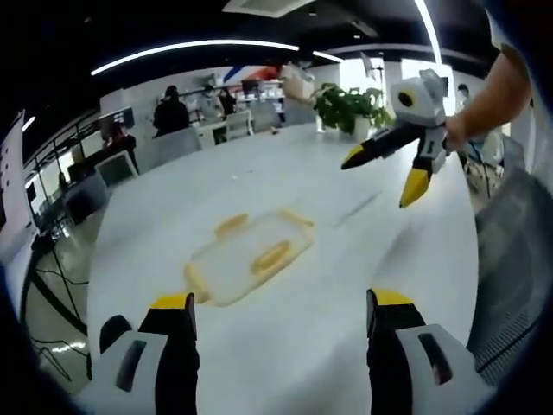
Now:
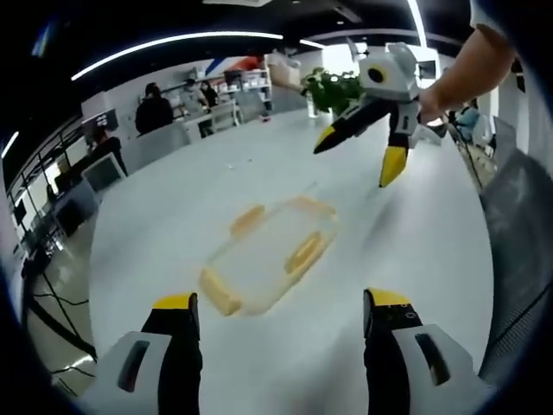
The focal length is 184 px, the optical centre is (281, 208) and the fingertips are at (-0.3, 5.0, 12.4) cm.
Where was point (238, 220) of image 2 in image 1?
[222, 225]
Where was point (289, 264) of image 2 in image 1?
[254, 266]
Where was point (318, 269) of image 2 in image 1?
[284, 274]
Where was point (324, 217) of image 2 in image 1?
[301, 228]
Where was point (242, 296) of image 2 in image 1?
[214, 290]
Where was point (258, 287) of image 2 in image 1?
[229, 284]
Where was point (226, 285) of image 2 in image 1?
[203, 279]
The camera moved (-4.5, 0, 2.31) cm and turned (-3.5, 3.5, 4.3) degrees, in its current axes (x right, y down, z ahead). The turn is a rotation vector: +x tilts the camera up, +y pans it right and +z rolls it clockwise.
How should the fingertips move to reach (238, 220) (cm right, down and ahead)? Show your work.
In image 1: (222, 225)
Lens distortion: too large to triangulate
Estimated depth ≈ 23.2 cm
Right of the camera ≈ -5.5 cm
Down from the camera ≈ 1.7 cm
From the fingertips = (right, down, depth) − fingertips = (-5.5, 1.7, 23.2) − (-0.3, 5.0, 12.4) = (-5.2, -3.3, 10.8) cm
Between the fingers? no
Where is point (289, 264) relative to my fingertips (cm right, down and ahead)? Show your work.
In image 1: (254, 266)
Lens distortion: small
Without the rotation = (254, 266) rotated by (3.5, -3.5, -4.3) degrees = (247, 257)
Disparity in x = 247 − 289 = -42 px
Pixels from centre = 247 − 281 = -34 px
Depth = (focal length × move right − pixels from centre × move ahead) / disparity = (184 × (-4.5) − (-34) × 2.31) / (-42) = (-828 − (-78.54)) / (-42) = -749.46 / (-42) = 17.8 cm
Right of the camera ≈ 0.8 cm
Down from the camera ≈ 5.6 cm
From the fingertips = (right, down, depth) − fingertips = (0.8, 5.6, 17.8) − (-0.3, 5.0, 12.4) = (1.1, 0.6, 5.4) cm
Between the fingers? no
